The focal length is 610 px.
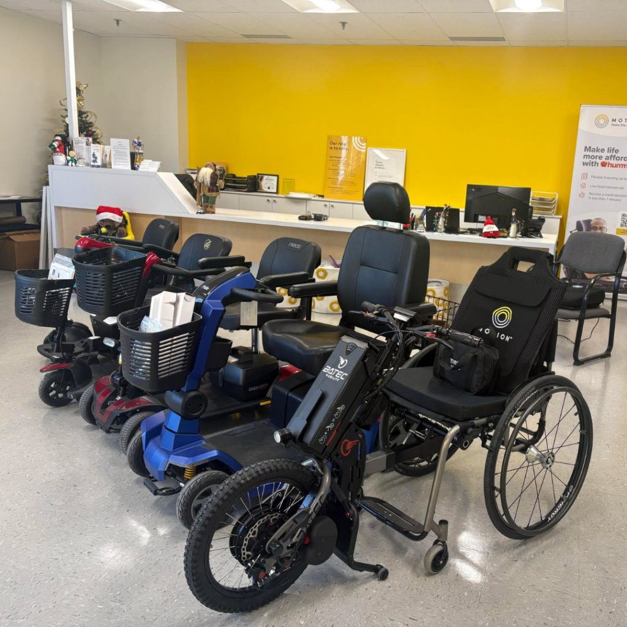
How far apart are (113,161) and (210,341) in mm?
3960

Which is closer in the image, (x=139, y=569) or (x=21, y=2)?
(x=139, y=569)

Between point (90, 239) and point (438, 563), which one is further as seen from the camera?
point (90, 239)

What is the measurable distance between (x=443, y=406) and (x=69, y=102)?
529 centimetres

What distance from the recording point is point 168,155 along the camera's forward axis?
26.8ft

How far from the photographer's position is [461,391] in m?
2.25

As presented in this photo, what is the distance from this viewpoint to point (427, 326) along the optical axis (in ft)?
6.63

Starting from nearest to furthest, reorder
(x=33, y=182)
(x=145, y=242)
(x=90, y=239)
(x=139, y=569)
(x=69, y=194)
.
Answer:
(x=139, y=569)
(x=90, y=239)
(x=145, y=242)
(x=69, y=194)
(x=33, y=182)

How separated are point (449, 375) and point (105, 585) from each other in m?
1.38

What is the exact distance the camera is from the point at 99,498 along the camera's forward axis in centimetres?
248

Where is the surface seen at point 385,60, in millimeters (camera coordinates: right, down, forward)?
(856, -3005, 7297)

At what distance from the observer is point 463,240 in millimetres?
4902

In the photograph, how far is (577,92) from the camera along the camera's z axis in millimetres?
6668

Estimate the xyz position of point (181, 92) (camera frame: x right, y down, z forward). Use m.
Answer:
(-1.73, -2.90, 8.05)

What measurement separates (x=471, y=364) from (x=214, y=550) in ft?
3.60

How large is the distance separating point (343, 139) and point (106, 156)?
3.01 m

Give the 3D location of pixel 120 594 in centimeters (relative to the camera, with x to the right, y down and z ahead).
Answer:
(-61, 89, 195)

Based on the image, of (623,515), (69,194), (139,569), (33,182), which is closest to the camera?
(139,569)

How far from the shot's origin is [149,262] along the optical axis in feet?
11.0

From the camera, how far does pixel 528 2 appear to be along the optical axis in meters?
5.11

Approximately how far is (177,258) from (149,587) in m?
2.68

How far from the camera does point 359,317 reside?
3.09 meters

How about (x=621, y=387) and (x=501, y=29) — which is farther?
(x=501, y=29)
